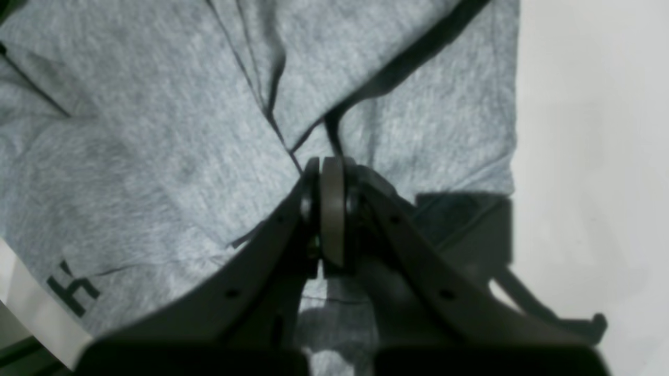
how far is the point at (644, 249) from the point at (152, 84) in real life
about 9.3 in
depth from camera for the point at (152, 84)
about 5.8 in
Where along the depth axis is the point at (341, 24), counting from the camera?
about 5.0 in
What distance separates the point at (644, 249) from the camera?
about 4.5 in
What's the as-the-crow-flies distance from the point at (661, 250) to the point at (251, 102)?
about 7.3 in
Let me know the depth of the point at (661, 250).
about 4.5 in
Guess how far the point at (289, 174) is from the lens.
about 5.0 in
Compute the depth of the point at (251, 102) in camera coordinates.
about 5.4 in
